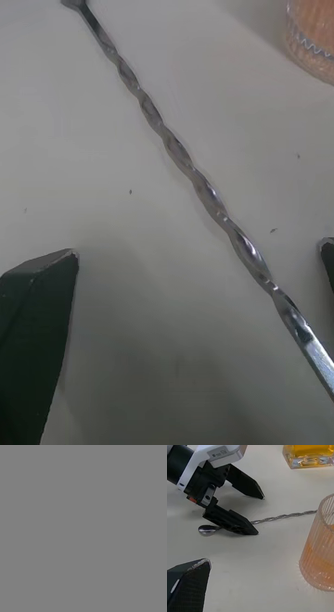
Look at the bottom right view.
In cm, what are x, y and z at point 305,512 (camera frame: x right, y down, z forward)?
(8.2, -2.3, 34.3)

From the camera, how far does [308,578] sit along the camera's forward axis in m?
0.26

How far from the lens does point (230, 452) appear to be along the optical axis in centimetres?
24.6

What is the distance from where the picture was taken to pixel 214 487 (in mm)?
284

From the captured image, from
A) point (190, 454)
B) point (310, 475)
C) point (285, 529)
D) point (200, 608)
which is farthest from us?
point (310, 475)

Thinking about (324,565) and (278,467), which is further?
(278,467)

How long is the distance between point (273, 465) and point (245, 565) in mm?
220

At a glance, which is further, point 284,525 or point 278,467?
point 278,467

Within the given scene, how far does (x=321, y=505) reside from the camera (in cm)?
22.3

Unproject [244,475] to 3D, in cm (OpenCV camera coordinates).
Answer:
(-0.9, -7.6, 34.0)

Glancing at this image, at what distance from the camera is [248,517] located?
33.0 cm

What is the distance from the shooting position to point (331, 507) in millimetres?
241

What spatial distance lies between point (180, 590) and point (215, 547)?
224mm

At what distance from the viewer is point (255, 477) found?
393 millimetres

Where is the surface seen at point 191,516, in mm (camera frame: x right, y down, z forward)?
(-80, -16, 325)

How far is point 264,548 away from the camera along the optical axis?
11.68 inches

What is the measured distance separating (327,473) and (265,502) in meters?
0.15

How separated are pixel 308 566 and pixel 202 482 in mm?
154

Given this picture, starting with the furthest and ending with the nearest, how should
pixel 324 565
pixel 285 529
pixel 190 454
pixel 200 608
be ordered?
1. pixel 285 529
2. pixel 190 454
3. pixel 324 565
4. pixel 200 608

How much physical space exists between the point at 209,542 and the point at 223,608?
9.0 centimetres

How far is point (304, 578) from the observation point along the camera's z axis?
271mm

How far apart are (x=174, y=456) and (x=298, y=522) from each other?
0.18 meters

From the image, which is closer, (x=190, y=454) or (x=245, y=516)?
(x=190, y=454)
